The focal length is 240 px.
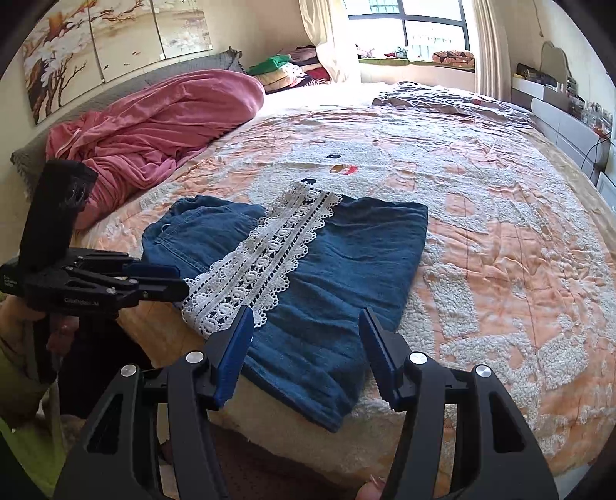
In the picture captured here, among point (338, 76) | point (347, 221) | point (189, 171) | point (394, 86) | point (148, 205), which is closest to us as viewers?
point (347, 221)

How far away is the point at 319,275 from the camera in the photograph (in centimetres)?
20.4

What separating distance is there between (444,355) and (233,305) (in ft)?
0.576

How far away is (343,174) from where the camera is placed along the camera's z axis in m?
0.382

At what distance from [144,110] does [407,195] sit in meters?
0.912

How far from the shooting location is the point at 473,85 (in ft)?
5.293

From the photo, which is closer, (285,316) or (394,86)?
(285,316)

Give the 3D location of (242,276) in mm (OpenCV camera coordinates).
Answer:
(-60, 22, 218)

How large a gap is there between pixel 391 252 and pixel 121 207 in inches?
30.80

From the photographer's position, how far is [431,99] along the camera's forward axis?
30.11 inches

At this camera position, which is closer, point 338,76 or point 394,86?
point 394,86

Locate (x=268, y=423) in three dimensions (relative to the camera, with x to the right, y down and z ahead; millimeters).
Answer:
(-29, 133, 149)

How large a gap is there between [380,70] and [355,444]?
122.09 inches

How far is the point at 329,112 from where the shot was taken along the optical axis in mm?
762

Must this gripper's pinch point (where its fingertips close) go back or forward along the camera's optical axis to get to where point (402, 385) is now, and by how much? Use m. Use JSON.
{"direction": "back", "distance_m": 0.063}

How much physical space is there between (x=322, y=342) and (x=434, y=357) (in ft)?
0.285

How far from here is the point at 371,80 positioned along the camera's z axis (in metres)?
2.177

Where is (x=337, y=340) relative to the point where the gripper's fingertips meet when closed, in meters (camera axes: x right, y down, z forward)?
(0.022, 0.027, 0.034)

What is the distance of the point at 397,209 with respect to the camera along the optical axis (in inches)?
9.26

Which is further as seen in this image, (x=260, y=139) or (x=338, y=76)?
(x=338, y=76)

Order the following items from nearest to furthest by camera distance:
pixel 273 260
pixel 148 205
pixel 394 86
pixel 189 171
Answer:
pixel 273 260, pixel 148 205, pixel 189 171, pixel 394 86

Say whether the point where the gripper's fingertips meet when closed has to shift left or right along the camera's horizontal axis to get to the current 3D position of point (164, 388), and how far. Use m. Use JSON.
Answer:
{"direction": "left", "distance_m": 0.050}

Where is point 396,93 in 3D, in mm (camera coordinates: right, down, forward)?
(450, -793, 915)

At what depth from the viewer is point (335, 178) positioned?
0.373 meters

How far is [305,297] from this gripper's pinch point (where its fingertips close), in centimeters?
6.4

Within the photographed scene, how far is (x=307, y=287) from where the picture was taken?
19.7 cm

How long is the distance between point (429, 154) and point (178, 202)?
0.459 metres
